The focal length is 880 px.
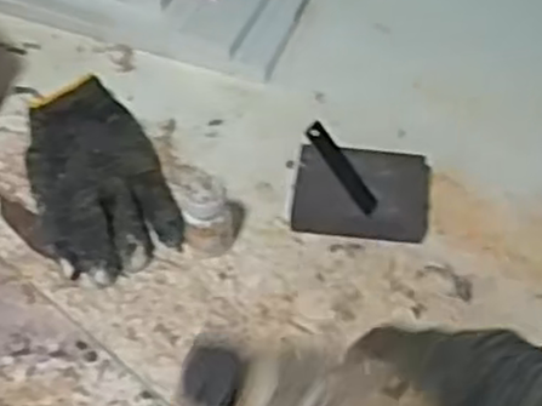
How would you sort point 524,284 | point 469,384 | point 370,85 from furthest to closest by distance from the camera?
point 370,85 → point 524,284 → point 469,384

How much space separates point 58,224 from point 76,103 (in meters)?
0.114

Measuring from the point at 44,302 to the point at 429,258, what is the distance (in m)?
0.271

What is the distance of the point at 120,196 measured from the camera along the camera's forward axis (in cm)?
64.8

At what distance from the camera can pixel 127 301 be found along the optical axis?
617 mm

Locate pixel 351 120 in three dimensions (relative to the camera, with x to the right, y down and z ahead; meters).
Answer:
(0.066, -0.068, 0.719)

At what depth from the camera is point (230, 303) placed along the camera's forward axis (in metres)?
0.616

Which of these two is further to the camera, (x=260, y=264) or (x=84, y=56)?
(x=84, y=56)

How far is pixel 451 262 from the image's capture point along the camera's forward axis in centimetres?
63.8

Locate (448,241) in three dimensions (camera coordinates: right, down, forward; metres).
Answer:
(0.132, 0.029, 0.649)

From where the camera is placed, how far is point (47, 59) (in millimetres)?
775

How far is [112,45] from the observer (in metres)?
0.783

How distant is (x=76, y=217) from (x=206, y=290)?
108mm

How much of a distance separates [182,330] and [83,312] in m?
0.069

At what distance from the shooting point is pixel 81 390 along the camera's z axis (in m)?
0.557

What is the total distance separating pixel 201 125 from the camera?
2.364 feet

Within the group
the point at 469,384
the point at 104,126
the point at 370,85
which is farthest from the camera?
the point at 370,85

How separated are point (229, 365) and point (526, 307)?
0.292 meters

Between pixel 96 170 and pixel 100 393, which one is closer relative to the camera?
pixel 100 393

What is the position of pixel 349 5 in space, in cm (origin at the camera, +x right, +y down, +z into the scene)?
(7.5, -18.9, 82.8)

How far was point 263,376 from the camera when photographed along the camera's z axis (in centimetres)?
41.6

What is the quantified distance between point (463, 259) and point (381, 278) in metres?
0.064

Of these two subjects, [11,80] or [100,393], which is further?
[11,80]
